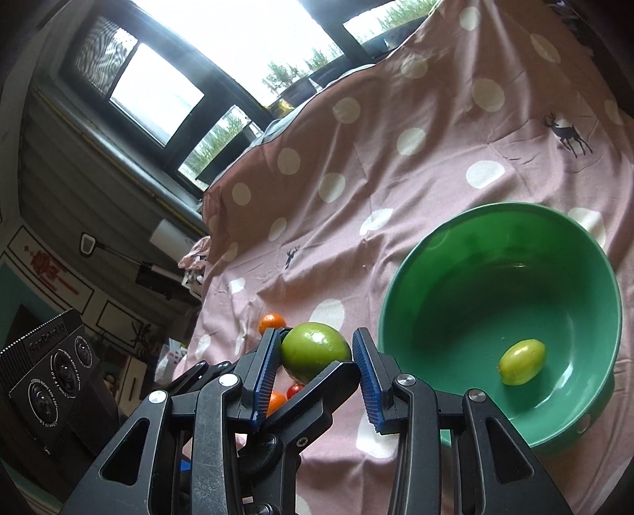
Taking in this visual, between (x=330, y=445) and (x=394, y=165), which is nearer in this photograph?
(x=330, y=445)

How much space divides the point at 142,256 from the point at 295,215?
4.823 feet

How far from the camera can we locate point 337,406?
0.300 ft

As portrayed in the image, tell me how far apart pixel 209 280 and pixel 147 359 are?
72.47 inches

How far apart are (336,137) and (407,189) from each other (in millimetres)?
229

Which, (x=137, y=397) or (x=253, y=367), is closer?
(x=253, y=367)

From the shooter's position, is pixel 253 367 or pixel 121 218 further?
pixel 121 218

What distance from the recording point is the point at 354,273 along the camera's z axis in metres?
0.354

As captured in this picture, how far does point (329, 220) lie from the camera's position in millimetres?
463

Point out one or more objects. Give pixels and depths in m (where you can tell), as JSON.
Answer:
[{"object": "green bowl", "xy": [468, 253], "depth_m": 0.222}, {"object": "cherry tomato", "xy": [294, 390]}, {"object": "green round fruit", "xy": [314, 350], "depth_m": 0.110}]

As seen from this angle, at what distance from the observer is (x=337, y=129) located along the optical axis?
1.636 feet

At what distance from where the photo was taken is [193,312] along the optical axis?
6.038 ft

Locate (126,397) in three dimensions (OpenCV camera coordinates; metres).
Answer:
(-1.587, 1.059, 1.380)

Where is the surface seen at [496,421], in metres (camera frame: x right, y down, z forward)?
(0.057, 0.048, 0.051)

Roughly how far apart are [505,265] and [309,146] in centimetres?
50.9

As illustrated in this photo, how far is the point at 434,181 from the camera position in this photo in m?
0.352

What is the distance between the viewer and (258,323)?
393mm

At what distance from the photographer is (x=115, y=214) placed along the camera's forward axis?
3.892 ft
